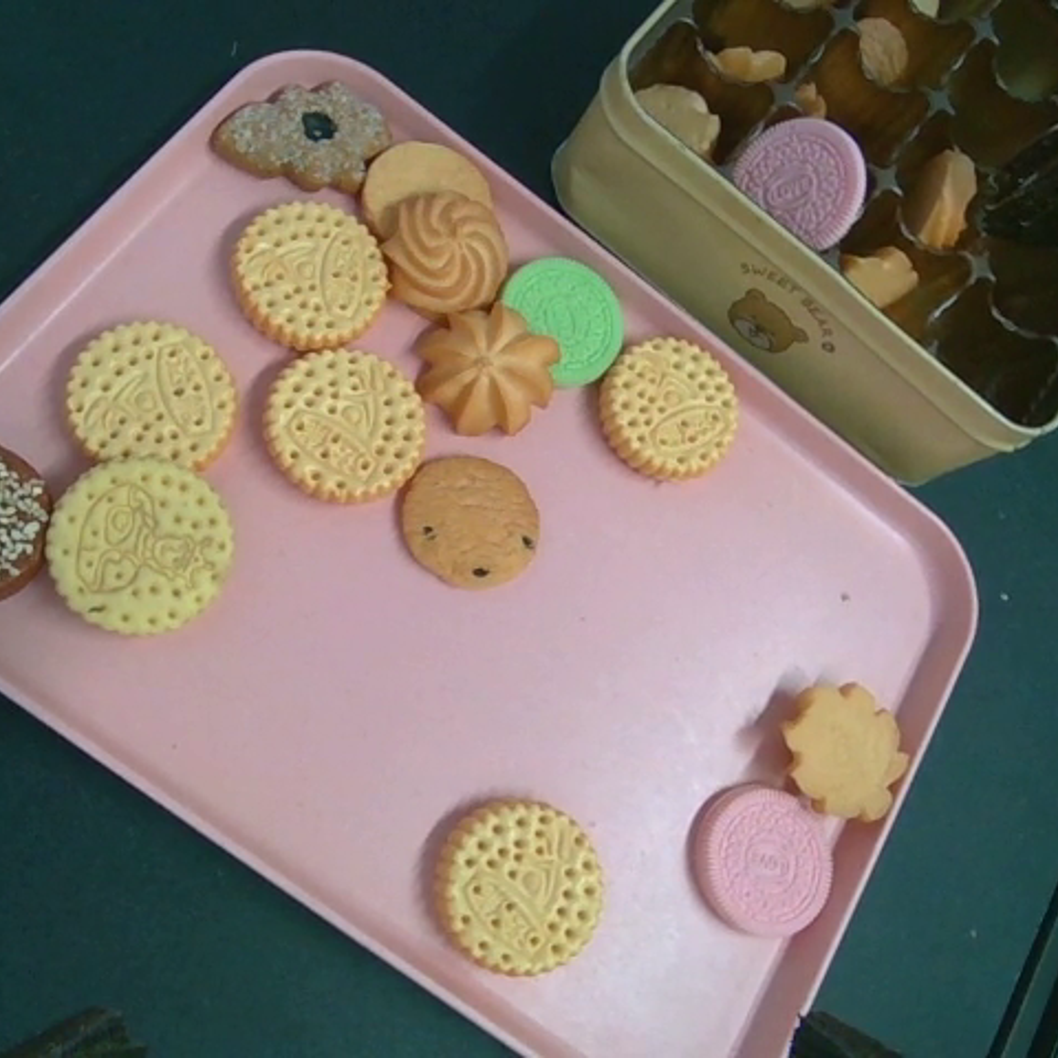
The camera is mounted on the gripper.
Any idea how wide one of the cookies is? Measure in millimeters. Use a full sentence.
The real-world width of one of the cookies is close to 47 mm.
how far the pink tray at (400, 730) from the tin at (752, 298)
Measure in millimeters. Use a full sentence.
The vector from the pink tray to the tin has a length of 179 mm.
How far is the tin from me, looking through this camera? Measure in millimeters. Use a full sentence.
The tin lies at roughly 314 mm from the camera.
